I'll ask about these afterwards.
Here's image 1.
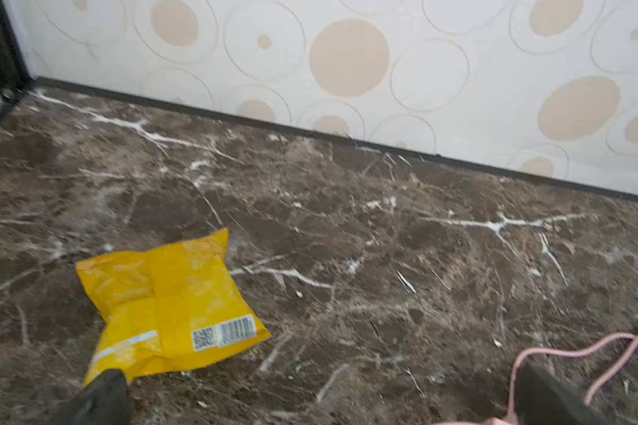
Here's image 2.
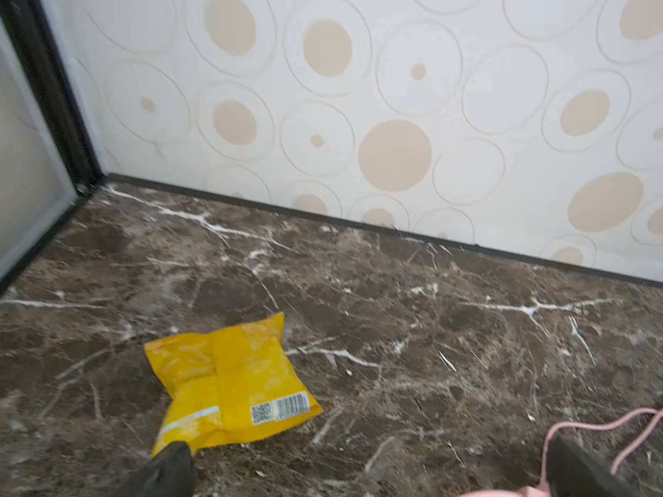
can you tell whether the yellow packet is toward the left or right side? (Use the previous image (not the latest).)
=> left
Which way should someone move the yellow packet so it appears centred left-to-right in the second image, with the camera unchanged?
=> right
